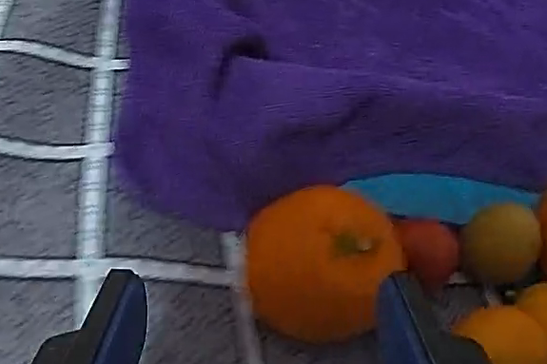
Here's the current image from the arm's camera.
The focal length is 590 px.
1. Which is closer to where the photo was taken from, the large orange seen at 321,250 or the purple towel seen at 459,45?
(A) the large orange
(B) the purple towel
(A)
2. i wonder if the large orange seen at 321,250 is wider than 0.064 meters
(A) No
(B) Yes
(A)
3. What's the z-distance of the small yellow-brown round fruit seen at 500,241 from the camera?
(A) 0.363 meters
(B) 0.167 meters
(B)
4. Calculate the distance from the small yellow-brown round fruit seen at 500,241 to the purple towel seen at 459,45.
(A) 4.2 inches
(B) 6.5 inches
(A)
